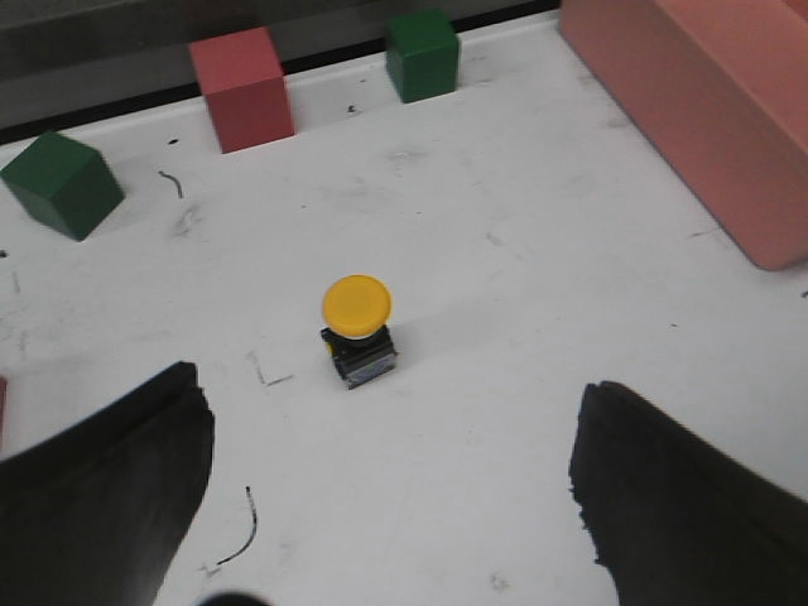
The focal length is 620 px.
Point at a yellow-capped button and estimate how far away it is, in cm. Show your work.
Pixel: (357, 303)
Opposite edges: (322, 306), (390, 306)
Span in the image = 390 - 322 = 68 px
True span ≈ 3.7 cm
Distance from the camera = focal length · true span / span in the image = 620 · 3.7 / 68 = 33.7 cm
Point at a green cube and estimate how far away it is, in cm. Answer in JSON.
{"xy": [59, 179], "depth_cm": 41.6}
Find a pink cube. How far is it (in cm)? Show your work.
Pixel: (240, 75)
Opposite edges: (206, 98), (283, 77)
Span in the image = √((283 - 206)² + (98 - 77)²) = 80 px
True span ≈ 5.7 cm
Distance from the camera = focal length · true span / span in the image = 620 · 5.7 / 80 = 44.2 cm
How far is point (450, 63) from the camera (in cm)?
50.7
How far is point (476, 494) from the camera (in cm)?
35.4
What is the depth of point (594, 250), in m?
0.45
